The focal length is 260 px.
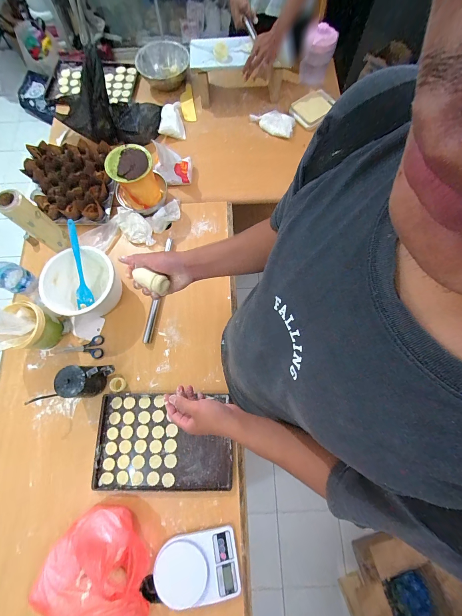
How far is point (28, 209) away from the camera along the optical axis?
625mm

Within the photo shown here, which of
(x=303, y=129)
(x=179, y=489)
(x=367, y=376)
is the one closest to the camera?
(x=367, y=376)

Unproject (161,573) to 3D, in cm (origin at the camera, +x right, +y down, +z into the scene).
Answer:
(-16.4, 62.8, 61.0)

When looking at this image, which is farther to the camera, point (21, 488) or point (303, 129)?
point (303, 129)

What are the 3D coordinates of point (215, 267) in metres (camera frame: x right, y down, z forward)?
(-0.031, -0.080, 0.508)

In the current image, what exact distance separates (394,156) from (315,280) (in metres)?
0.11

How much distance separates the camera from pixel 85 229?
891 millimetres

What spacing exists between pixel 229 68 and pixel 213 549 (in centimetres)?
157.5

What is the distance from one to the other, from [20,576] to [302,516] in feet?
3.90

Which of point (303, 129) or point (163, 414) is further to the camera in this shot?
point (303, 129)

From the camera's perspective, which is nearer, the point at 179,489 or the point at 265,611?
the point at 179,489

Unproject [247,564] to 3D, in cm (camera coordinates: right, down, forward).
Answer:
(4.1, 63.5, 64.0)

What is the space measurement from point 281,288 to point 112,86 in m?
1.37

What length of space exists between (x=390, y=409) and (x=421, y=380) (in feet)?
0.11

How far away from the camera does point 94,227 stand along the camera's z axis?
0.90 metres

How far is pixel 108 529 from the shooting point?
1.991ft

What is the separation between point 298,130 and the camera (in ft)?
3.50

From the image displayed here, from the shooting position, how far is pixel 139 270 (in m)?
0.49

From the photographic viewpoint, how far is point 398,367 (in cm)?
18.6

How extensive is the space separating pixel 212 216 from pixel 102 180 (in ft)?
1.34

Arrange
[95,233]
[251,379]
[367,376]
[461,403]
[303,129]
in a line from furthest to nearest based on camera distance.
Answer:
[303,129] → [95,233] → [251,379] → [367,376] → [461,403]

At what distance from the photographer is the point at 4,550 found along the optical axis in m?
0.66

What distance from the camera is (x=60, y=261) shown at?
0.75 metres
